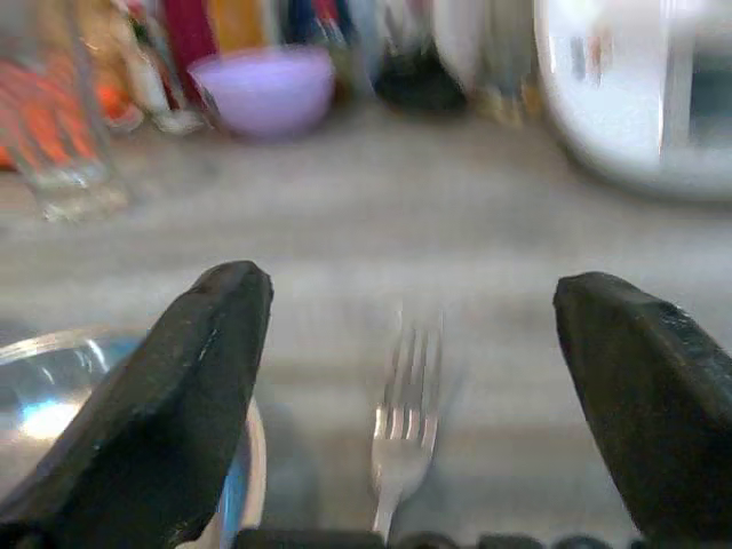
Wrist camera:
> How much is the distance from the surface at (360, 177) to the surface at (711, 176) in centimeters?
roughly 23.6 cm
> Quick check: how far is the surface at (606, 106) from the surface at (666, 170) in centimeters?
roughly 5.5 cm
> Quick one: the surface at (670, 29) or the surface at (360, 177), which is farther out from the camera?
the surface at (360, 177)
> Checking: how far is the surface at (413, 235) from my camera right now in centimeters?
roughly 29.6 cm
